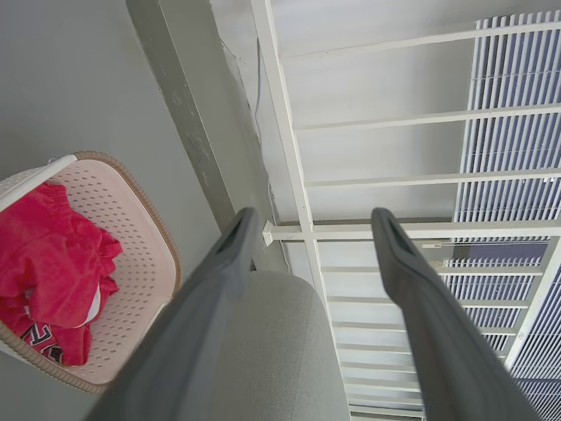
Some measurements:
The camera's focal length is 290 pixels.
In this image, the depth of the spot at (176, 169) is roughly 29 inches.
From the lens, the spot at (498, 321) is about 44 inches away.
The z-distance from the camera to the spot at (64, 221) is 16 inches.
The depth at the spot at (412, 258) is 3 inches.
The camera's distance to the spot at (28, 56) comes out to 17 inches.
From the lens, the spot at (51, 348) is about 16 inches away.
